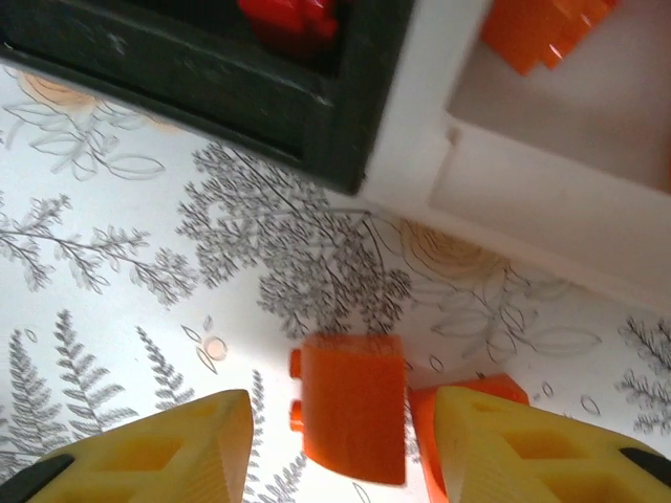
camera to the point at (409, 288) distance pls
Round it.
Somewhere near 0.13 metres.

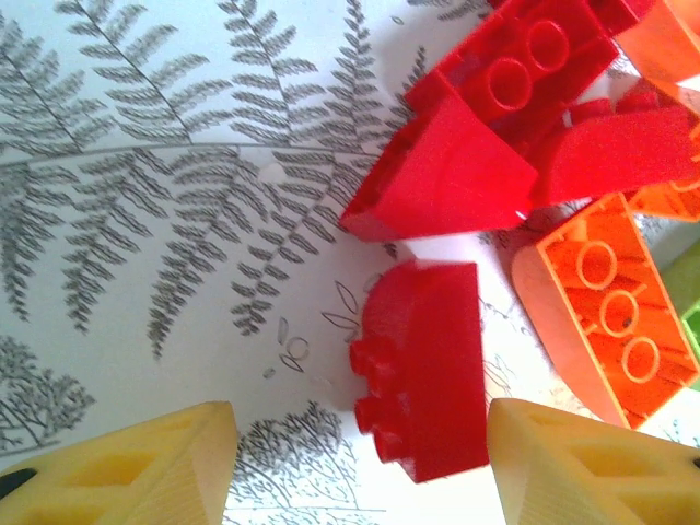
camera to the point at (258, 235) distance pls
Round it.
Somewhere near 0.11 metres.

